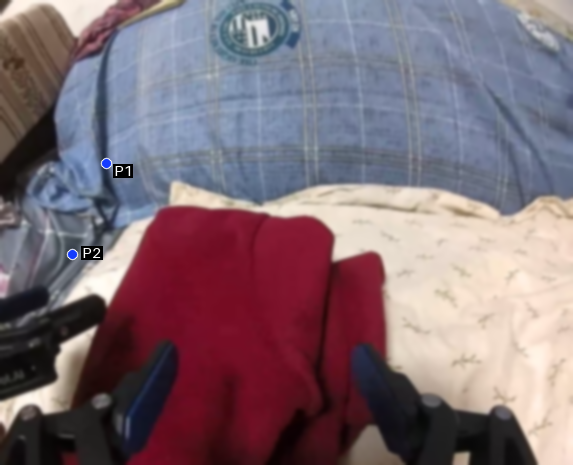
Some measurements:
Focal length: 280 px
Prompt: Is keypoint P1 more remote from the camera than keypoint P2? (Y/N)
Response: Y

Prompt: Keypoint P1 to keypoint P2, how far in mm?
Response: ~195 mm

